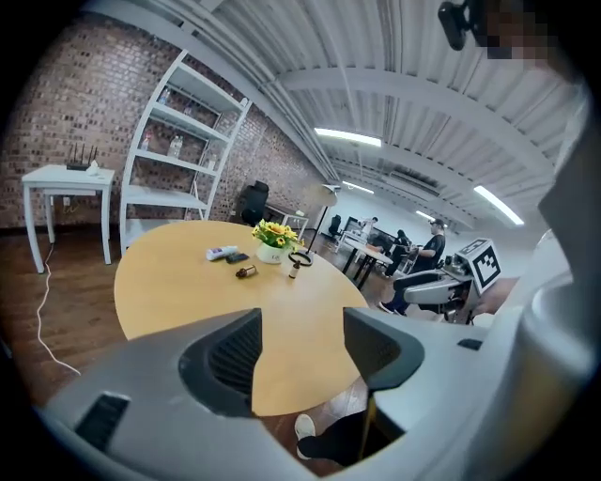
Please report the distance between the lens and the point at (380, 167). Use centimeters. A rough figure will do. 369 cm
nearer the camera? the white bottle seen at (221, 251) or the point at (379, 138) The white bottle seen at (221, 251)
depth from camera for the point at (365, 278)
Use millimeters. 2479 mm
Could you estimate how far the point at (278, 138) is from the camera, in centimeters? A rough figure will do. 271 cm
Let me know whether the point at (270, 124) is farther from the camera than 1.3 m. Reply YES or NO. YES
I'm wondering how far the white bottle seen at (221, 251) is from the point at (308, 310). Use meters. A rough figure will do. 0.37 m
